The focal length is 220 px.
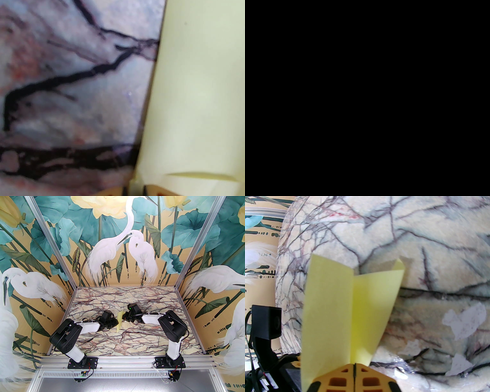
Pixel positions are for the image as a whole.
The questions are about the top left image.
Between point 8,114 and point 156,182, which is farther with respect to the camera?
point 156,182

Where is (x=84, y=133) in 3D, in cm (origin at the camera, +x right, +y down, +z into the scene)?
(-1.4, 1.3, 7.8)

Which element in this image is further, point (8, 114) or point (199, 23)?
point (199, 23)

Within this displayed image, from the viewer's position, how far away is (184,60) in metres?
0.09

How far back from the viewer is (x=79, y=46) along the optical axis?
0.07 meters

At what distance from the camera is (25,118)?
0.07 meters

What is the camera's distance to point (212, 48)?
0.307 feet

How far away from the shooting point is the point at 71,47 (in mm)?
69

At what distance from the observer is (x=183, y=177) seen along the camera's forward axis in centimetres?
10.3

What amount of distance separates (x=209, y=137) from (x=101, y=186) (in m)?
0.06

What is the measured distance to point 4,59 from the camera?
0.06 meters

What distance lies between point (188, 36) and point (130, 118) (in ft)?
0.15

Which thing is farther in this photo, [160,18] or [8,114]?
[160,18]

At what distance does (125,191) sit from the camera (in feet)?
0.29

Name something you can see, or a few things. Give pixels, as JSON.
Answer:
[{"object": "sheet", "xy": [238, 89]}]

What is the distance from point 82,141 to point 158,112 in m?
0.04

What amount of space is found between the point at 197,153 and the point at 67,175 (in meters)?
0.07

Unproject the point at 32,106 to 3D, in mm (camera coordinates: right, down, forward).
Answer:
(-29, 3, 65)
